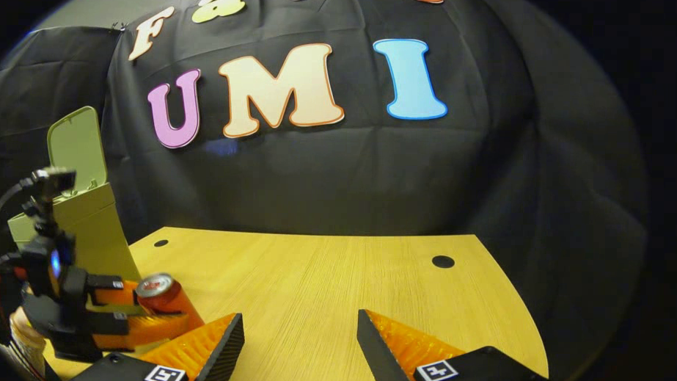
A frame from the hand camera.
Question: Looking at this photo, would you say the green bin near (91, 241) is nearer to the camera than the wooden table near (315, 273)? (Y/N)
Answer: Y

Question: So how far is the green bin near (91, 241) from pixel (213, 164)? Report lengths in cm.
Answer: 48.4

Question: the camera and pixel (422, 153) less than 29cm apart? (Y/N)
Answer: N

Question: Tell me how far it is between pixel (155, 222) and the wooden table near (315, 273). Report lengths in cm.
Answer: 74.3

